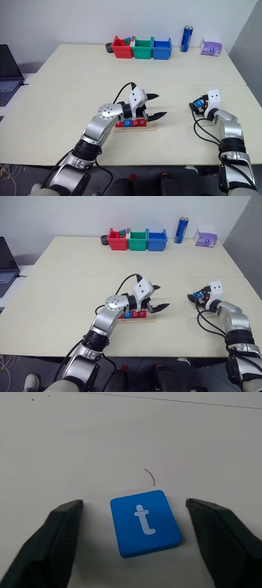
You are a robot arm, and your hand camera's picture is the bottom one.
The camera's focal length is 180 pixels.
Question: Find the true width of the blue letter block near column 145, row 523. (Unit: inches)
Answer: 1.3 in.

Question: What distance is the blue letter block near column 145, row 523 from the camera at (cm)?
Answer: 9.9 cm.

